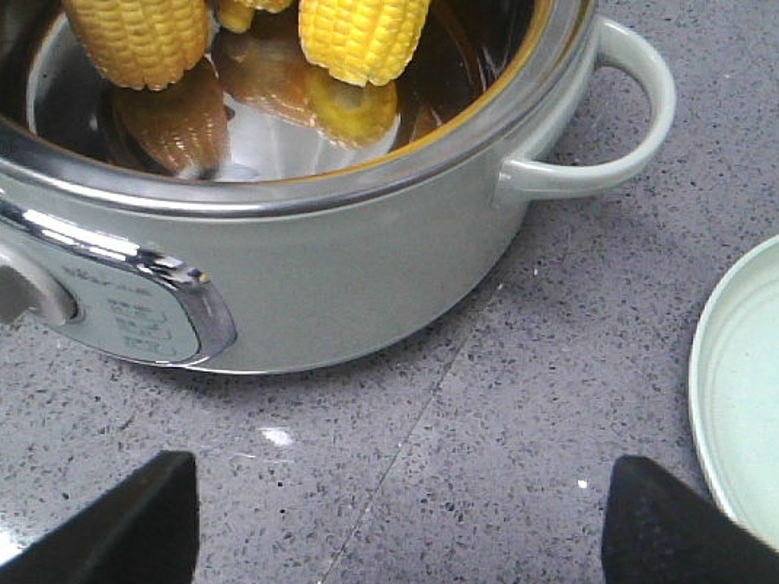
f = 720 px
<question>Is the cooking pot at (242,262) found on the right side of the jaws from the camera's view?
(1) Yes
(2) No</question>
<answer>2</answer>
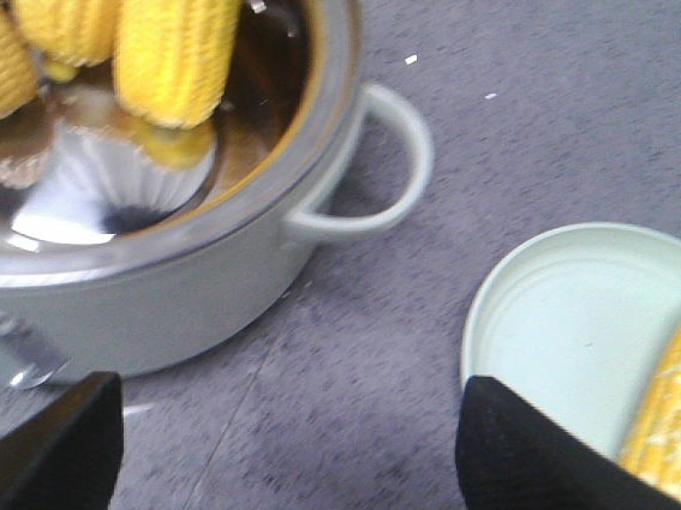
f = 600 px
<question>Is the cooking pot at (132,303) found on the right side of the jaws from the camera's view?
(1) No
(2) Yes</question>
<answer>1</answer>
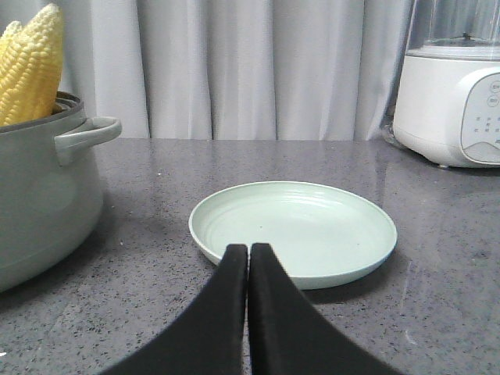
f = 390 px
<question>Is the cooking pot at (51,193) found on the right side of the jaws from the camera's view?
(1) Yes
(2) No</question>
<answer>2</answer>
